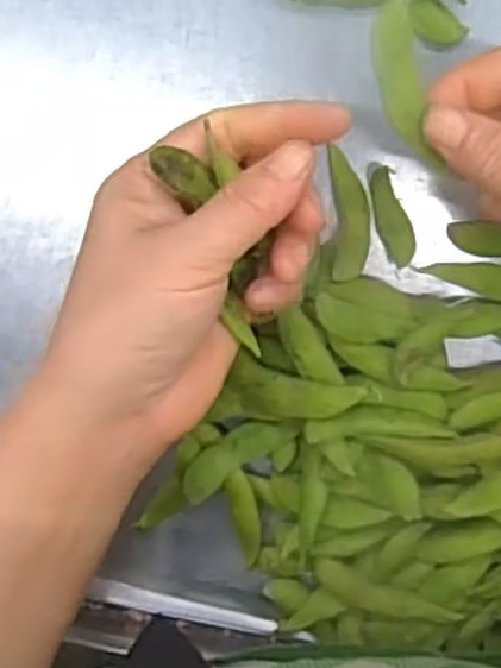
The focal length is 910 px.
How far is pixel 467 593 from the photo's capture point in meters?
0.39

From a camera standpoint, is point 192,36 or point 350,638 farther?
point 350,638

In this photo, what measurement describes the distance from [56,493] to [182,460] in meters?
0.11

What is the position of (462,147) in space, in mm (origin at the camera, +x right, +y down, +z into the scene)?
(69, -61, 292)

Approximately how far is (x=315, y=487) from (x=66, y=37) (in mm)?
215

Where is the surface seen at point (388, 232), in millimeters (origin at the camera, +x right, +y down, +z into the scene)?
(58, -43, 378)

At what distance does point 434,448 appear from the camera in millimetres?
365

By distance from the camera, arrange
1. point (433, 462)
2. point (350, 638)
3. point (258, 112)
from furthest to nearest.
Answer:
point (350, 638) > point (433, 462) > point (258, 112)

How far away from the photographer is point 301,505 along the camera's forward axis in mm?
384

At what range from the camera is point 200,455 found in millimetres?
392

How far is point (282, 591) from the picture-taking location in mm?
410

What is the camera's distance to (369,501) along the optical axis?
15.18 inches

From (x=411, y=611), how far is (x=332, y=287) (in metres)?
0.14

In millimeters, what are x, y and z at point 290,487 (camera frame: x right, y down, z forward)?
(17, 65, 395)

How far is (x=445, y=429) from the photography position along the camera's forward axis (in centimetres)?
36.8

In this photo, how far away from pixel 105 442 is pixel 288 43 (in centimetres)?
18.9

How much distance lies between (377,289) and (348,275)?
13mm

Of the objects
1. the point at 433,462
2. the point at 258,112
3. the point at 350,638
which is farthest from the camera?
the point at 350,638

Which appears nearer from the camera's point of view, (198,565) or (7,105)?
(7,105)

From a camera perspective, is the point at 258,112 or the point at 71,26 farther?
the point at 71,26

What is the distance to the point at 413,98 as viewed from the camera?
294mm

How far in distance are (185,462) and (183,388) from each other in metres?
0.10

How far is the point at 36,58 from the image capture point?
37.7 cm
